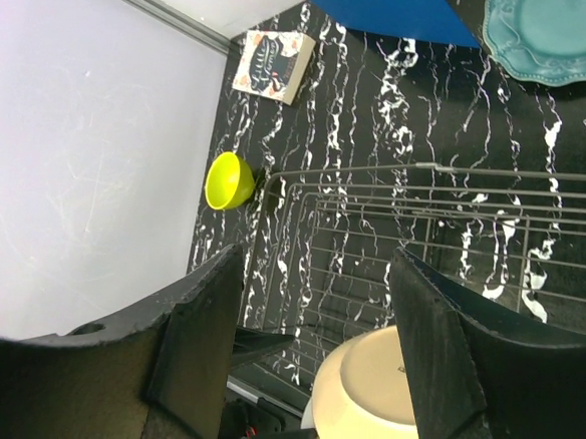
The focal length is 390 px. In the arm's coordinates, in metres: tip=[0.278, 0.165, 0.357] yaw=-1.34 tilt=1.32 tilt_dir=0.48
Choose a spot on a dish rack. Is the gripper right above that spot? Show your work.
Dish rack: pixel (528, 239)
Going straight down, the gripper lands at: (557, 307)
Offset right in the picture ≈ -0.014 m
Offset up in the picture ≈ 0.071 m
Picture right, in the arm's axes = (cos(yaw), sin(yaw)) = (cos(-1.34), sin(-1.34)) = (0.229, -0.973)
Picture up, in the arm's axes = (-sin(yaw), cos(yaw)) = (0.973, 0.229)
Move = offset right * picture right + offset up * picture up = -0.014 * (0.229, -0.973) + 0.071 * (0.973, 0.229) = (0.066, 0.030) m
Target = tip + move = (0.278, 0.165) + (0.066, 0.030) = (0.344, 0.195) m
Distance to move = sqrt(0.066^2 + 0.030^2) = 0.072 m
Lined up (within 0.02 m)? 0.072 >= 0.02, so no
